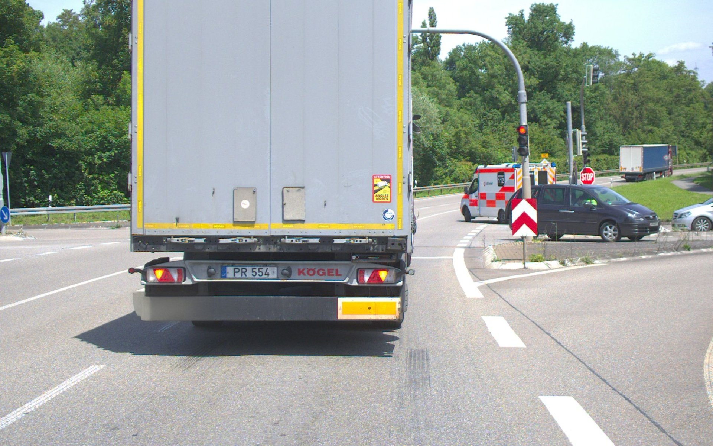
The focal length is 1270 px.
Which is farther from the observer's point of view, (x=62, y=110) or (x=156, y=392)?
(x=62, y=110)

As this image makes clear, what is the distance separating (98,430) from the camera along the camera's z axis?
8.20 metres

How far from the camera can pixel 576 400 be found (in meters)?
9.42

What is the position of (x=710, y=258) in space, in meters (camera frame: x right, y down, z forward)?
(7.73, 0.87, 27.61)

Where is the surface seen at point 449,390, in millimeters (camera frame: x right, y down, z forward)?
(755, 1347, 10048)

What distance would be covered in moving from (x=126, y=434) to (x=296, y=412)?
1.27 meters

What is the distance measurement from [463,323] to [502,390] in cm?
507

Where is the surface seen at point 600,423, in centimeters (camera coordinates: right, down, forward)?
(165, 136, 854)

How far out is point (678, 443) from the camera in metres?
7.90

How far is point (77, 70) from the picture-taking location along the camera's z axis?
252ft

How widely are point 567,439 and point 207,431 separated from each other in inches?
89.7

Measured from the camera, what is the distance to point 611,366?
11274 millimetres

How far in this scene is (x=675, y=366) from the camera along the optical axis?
1121cm

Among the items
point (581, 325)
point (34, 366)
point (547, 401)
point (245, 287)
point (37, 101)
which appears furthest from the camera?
point (37, 101)

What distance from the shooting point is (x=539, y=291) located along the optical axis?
19.8 m

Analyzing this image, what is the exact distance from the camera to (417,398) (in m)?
9.57

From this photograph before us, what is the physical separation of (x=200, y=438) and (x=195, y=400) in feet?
5.05

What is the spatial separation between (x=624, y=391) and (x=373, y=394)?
197 centimetres

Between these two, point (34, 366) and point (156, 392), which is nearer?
point (156, 392)

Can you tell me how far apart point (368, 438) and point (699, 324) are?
25.9ft

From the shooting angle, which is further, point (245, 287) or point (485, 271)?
point (485, 271)

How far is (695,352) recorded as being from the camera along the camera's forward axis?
1235 cm

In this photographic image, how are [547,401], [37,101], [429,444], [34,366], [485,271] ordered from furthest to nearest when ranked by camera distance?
[37,101]
[485,271]
[34,366]
[547,401]
[429,444]
